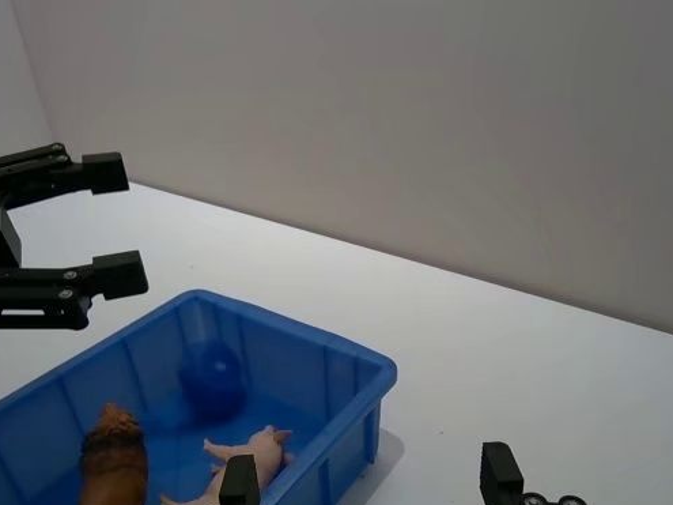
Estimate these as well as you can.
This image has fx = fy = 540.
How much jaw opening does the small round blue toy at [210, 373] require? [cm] Just about 4.1 cm.
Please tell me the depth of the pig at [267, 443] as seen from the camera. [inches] Approximately 13.1 in.
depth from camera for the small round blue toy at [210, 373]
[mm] That's 373 mm.
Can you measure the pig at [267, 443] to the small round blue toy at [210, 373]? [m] It's about 0.073 m.
